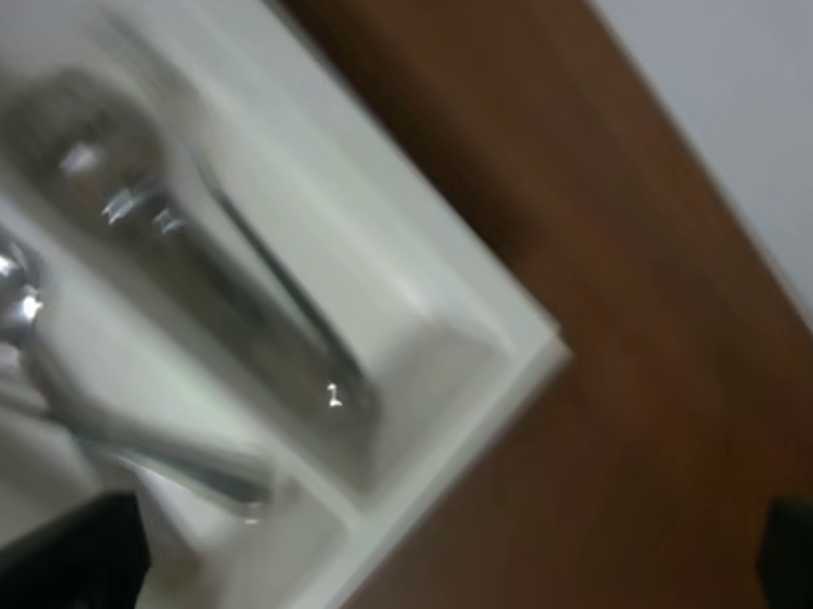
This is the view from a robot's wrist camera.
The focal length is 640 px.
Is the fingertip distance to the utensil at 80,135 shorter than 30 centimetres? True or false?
True.

